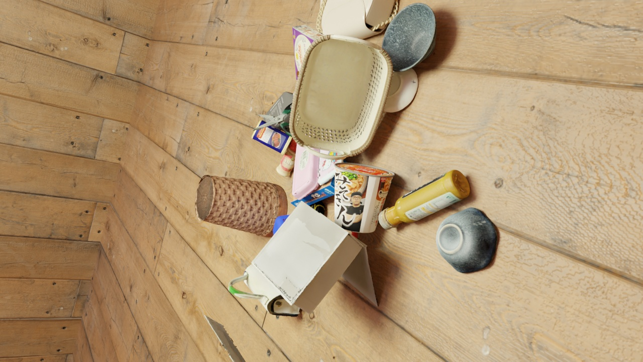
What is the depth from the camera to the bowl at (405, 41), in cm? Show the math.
Edges: (408, 5), (408, 69)
Physical span parallel to the image plane ~ 12.9 cm
Span in the image = 69 - 5 = 64 px
Focal length ~ 460 px
Depth = focal length * physical span / span in the image = 460 * 12.9 / 64 = 92.7 cm
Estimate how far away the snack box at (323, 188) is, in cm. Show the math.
Edges: (291, 203), (342, 161)
Physical span parallel to the image plane ~ 15.7 cm
Span in the image = sqrt((342 - 291)**2 + (203 - 161)**2) = 66 px
Depth = focal length * physical span / span in the image = 460 * 15.7 / 66 = 109.4 cm
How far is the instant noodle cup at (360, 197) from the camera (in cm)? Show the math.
Edges: (364, 164), (364, 233)
Physical span parallel to the image plane ~ 13.9 cm
Span in the image = 233 - 164 = 69 px
Depth = focal length * physical span / span in the image = 460 * 13.9 / 69 = 92.7 cm
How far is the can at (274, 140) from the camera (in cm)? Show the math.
Edges: (254, 130), (287, 147)
Physical span parallel to the image plane ~ 9.8 cm
Span in the image = sqrt((287 - 254)**2 + (147 - 130)**2) = 37 px
Depth = focal length * physical span / span in the image = 460 * 9.8 / 37 = 121.8 cm
